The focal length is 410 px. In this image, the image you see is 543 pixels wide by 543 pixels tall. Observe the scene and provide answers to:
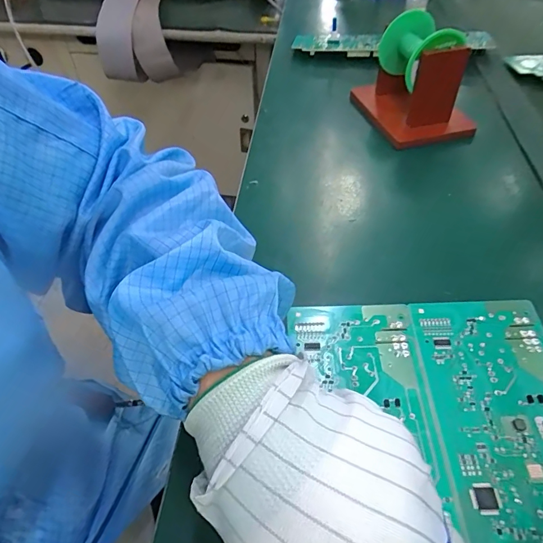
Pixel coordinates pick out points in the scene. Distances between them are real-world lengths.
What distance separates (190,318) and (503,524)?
7.13 inches

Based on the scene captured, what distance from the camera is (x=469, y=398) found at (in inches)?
9.32

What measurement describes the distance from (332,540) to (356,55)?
0.66m

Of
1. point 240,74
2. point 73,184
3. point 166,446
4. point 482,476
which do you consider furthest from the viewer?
point 240,74

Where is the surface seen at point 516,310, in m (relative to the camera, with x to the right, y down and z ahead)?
(0.162, 0.026, 0.271)

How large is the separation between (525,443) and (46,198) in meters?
0.30

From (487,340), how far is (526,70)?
503mm

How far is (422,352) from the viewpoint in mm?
255

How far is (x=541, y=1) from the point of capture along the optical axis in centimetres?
92.3

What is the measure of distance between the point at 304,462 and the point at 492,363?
6.13 inches

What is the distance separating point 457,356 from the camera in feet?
0.83

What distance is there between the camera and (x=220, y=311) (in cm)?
18.9

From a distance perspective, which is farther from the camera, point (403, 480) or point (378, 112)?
point (378, 112)

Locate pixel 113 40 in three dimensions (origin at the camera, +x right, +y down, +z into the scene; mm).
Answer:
(-379, -553, 981)

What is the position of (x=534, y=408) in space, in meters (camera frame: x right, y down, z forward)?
(0.149, 0.078, 0.231)

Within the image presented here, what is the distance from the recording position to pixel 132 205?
9.48 inches

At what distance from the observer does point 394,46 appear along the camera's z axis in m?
0.49

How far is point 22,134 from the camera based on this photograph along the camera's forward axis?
8.70 inches

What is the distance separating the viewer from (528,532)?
0.20 metres

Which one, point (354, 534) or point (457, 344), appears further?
point (457, 344)

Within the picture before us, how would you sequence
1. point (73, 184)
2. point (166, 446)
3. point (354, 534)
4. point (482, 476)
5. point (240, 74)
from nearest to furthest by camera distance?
point (354, 534), point (482, 476), point (73, 184), point (166, 446), point (240, 74)

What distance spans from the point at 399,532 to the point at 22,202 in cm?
23.2
